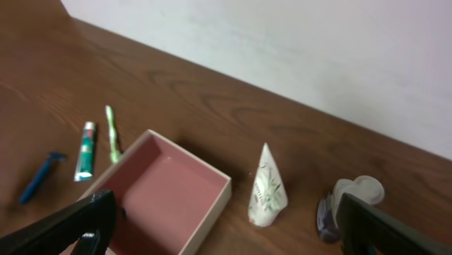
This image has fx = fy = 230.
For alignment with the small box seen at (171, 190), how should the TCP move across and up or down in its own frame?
left 108 mm; down 241 mm
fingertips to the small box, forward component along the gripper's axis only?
about 299 mm
